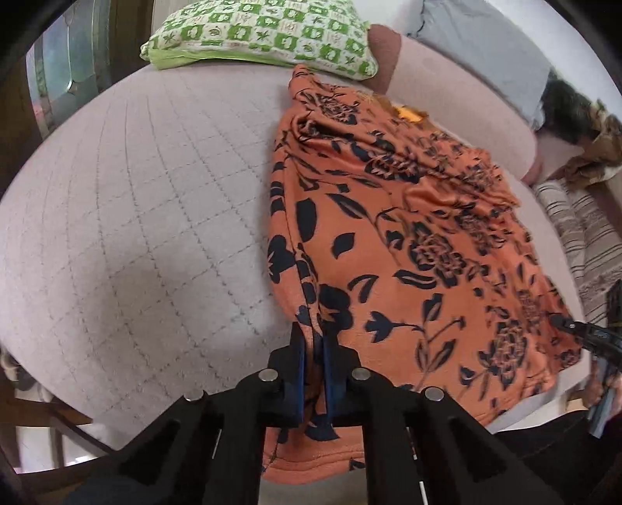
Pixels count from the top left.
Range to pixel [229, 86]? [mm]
284 mm
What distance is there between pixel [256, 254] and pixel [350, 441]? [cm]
12.4 cm
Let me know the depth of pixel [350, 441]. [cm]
10.1 cm
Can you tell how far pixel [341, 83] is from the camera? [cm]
41.7 cm
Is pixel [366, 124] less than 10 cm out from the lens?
Nope
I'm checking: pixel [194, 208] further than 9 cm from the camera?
Yep
